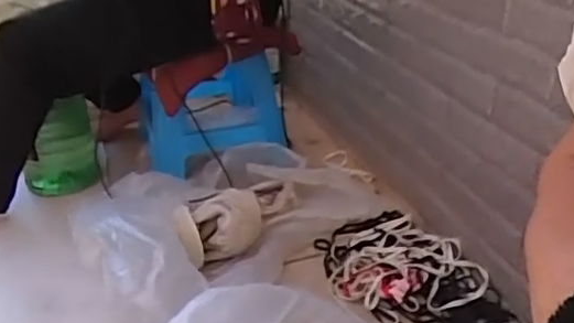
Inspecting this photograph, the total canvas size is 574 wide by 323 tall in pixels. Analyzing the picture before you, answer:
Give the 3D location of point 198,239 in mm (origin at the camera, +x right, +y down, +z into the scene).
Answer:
(-156, 139, 1181)

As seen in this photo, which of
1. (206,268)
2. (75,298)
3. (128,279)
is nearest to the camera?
(128,279)

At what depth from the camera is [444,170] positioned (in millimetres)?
1207

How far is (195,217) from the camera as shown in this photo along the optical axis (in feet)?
3.911

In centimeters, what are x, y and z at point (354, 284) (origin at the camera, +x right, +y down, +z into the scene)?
(11.4, 21.0, 112.5)

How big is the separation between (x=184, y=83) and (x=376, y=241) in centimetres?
51.9

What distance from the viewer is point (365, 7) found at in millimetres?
1505

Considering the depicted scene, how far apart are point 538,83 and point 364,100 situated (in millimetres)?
680

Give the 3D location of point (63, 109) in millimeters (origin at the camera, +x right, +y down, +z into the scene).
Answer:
(-482, -111, 1452)

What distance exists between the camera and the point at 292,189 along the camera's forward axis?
51.94 inches

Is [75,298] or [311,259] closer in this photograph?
[75,298]

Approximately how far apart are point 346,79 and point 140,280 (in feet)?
3.095

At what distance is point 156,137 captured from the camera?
60.45 inches

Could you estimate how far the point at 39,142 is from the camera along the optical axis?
1.465m

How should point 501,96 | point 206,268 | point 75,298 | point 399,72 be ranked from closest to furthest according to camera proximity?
point 501,96 < point 75,298 < point 206,268 < point 399,72

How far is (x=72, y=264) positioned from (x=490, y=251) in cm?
72.2

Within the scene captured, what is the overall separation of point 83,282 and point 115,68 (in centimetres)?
48.4

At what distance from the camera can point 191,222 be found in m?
1.176

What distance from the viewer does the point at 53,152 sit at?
146.7 cm

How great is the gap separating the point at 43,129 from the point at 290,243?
2.021 feet

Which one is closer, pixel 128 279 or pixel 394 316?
pixel 128 279

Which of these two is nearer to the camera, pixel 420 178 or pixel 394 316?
pixel 394 316

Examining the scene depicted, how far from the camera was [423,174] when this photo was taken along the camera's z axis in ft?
4.195
